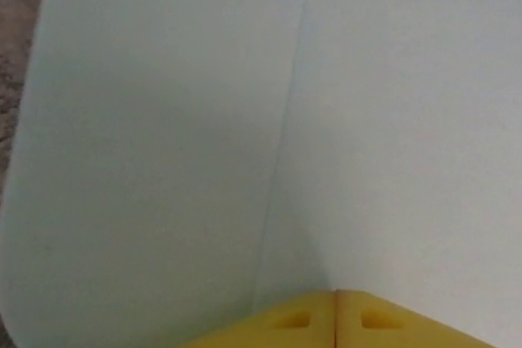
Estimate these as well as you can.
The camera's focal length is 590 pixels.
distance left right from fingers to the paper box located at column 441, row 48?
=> right 1.9 centimetres
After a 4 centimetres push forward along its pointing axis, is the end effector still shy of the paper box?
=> no
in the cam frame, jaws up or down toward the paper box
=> up
